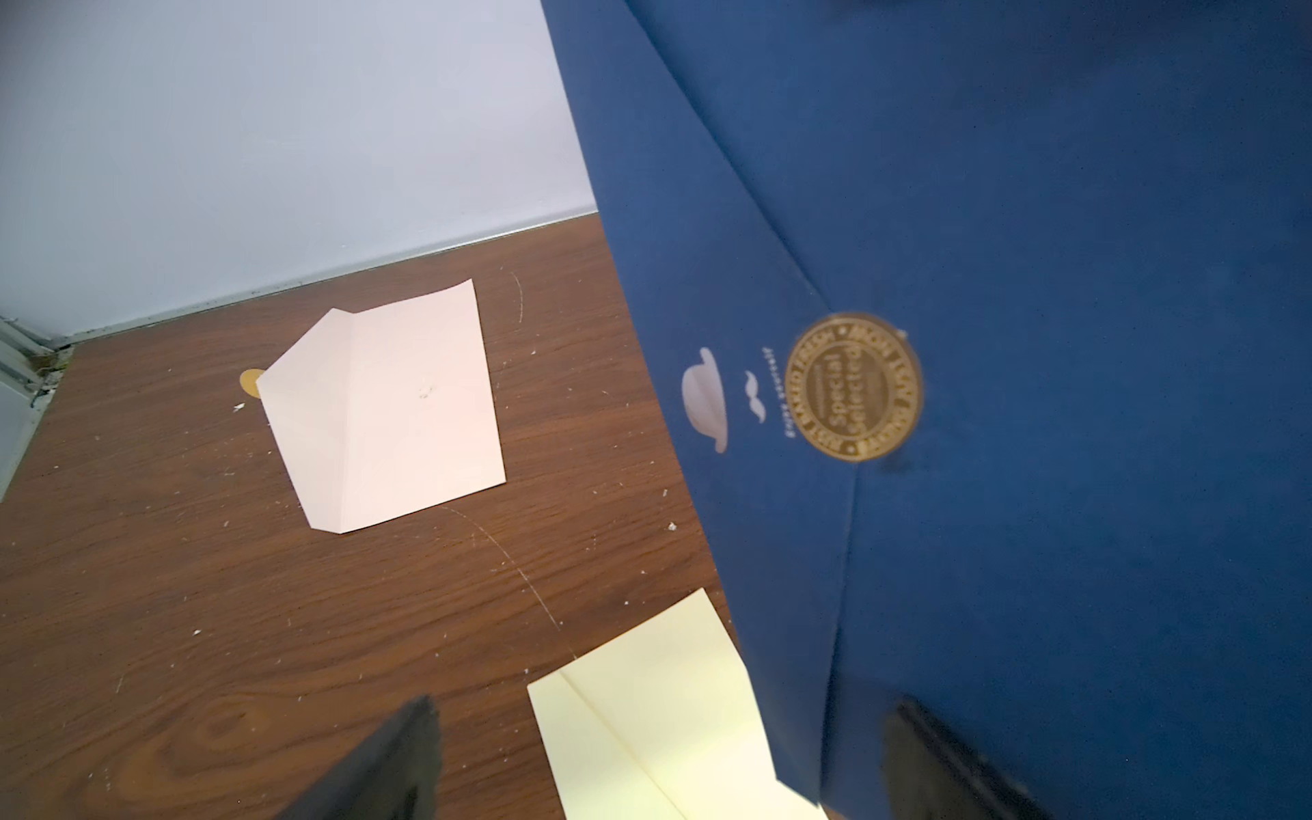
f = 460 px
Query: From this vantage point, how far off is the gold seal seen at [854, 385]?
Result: Around 0.073 meters.
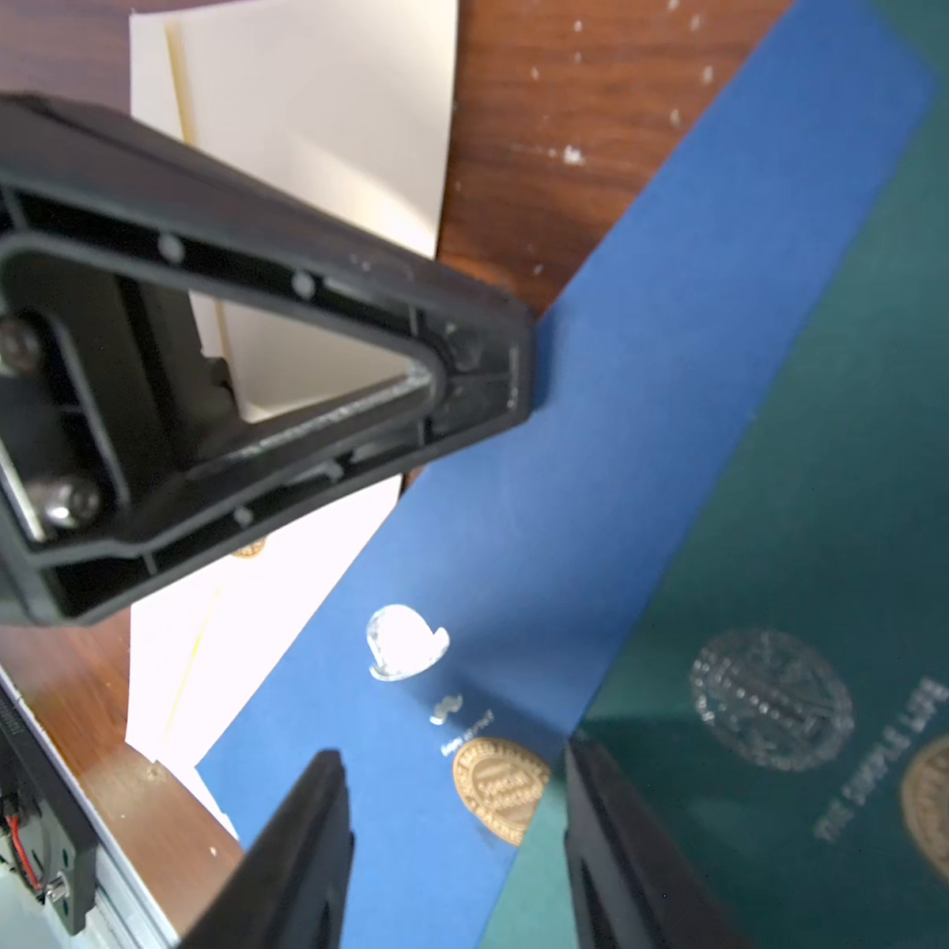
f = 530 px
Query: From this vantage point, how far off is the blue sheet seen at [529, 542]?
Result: Around 0.107 meters.
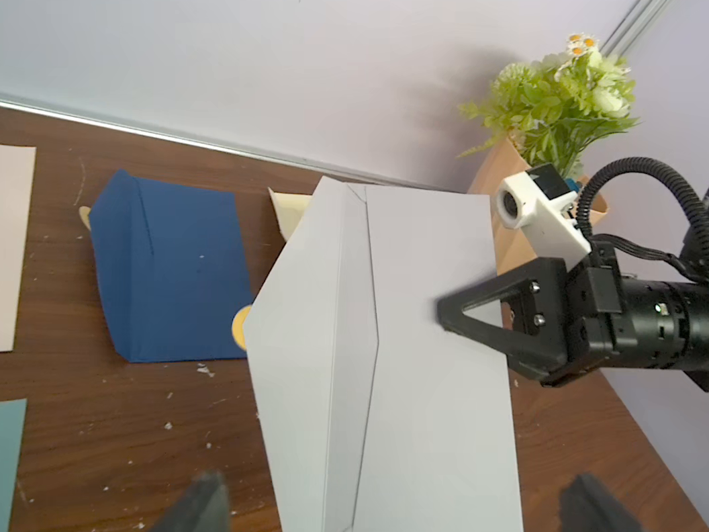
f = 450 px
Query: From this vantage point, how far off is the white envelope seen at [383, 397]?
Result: Around 0.262 meters.
